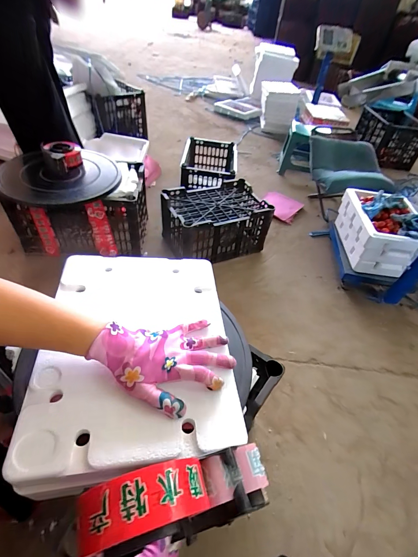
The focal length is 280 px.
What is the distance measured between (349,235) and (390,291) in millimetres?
303

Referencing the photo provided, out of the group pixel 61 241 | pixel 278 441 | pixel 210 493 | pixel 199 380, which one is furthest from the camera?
pixel 61 241

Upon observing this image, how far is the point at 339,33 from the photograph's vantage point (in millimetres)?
2088

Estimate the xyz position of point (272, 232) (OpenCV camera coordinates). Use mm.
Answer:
(312, -224, 1366)

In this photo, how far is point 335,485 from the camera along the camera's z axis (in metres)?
0.650

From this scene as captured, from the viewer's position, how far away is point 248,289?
111.6 centimetres

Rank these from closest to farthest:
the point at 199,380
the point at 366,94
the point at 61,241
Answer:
the point at 199,380, the point at 61,241, the point at 366,94

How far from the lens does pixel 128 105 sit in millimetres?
1944

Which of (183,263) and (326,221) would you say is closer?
(183,263)

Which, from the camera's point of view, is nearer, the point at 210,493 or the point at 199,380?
the point at 210,493

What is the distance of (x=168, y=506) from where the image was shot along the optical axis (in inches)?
8.12

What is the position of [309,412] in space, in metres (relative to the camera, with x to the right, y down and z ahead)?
(0.288, 0.385, 0.775)

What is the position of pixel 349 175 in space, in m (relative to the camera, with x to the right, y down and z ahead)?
(0.676, -0.494, 1.346)

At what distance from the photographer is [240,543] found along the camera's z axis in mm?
557

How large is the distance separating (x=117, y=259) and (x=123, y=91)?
6.101 feet

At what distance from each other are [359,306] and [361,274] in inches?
5.31

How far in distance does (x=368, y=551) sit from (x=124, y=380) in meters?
0.691

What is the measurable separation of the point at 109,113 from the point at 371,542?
221.9 cm

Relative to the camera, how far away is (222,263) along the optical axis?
1.208 meters

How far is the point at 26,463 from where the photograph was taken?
0.285m

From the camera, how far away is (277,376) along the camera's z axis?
0.519 meters

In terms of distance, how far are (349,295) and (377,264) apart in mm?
167

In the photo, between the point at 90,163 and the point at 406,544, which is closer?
the point at 406,544
